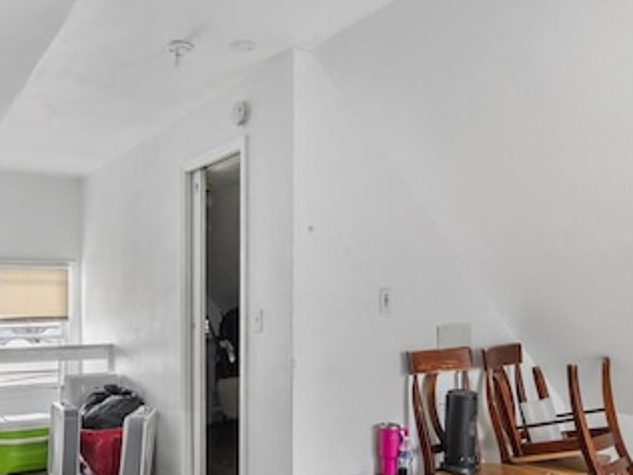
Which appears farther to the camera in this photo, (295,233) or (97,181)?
(97,181)

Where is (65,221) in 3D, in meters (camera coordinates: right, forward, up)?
(-2.33, 5.44, 0.14)

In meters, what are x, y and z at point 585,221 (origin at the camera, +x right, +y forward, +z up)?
(1.15, 2.74, 0.05)

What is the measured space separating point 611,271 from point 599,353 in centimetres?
68

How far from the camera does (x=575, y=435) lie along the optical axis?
3.12m

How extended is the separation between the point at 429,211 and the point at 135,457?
89.8 inches

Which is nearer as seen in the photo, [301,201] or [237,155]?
[301,201]

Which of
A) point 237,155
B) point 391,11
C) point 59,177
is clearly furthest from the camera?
point 59,177

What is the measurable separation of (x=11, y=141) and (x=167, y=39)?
6.92 ft

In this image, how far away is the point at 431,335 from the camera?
3230 mm

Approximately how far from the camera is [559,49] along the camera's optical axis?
2.28m

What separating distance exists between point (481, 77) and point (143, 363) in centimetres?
299

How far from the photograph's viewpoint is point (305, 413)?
8.80ft

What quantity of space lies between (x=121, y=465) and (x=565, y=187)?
2953mm

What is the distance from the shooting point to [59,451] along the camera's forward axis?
3.79 meters

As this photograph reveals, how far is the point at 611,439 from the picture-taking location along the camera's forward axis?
125 inches

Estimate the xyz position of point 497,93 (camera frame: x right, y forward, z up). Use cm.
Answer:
(69, 252, 54)

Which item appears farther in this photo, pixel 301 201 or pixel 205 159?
pixel 205 159

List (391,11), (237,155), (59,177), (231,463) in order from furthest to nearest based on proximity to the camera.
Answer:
(59,177) → (231,463) → (237,155) → (391,11)

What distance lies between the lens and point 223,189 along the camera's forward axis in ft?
17.9

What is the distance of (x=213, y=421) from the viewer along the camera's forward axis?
5.84 meters

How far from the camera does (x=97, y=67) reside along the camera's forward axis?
2983 millimetres

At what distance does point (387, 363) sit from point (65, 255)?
3.64 meters
